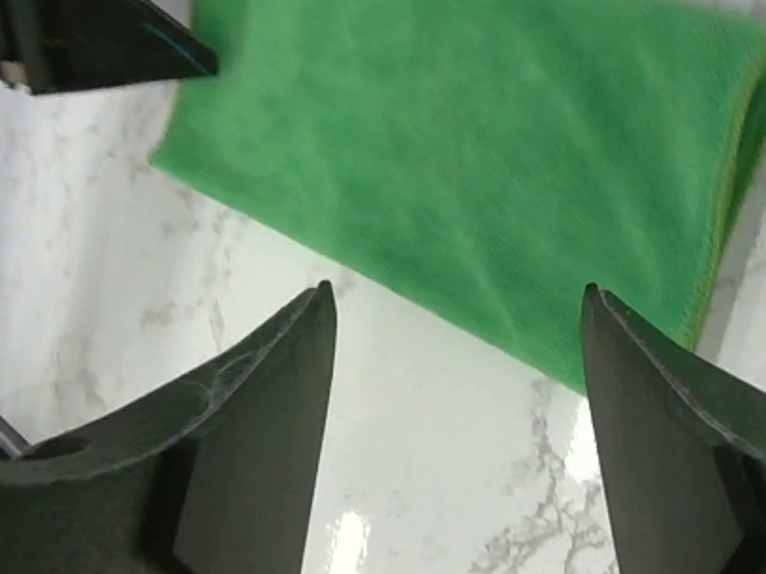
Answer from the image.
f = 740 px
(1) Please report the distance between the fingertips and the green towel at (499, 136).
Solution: roughly 16.2 cm
